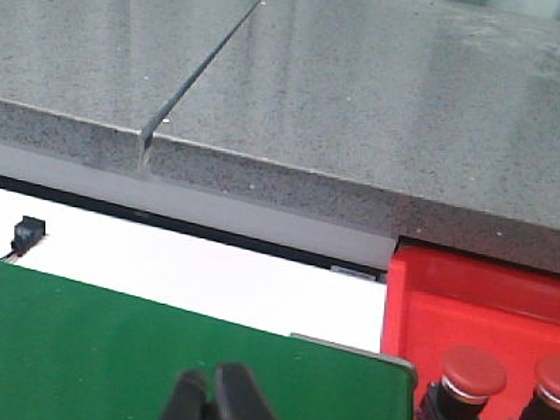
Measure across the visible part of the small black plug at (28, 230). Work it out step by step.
Actual size ≈ 3.4 cm
Edge pixels: (11, 248), (38, 220)
Size in pixels = √((38 − 11)² + (248 − 220)²) = 39 px
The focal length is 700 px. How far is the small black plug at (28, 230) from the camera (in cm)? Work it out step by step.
Depth = focal length × actual size / size in pixels = 700 × 3.4 / 39 = 61.0 cm
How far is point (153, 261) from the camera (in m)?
0.593
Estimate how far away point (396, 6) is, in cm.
98.7
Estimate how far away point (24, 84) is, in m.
0.627
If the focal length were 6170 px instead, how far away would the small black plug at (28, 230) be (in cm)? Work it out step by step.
Depth = focal length × actual size / size in pixels = 6170 × 3.4 / 39 = 537.9 cm
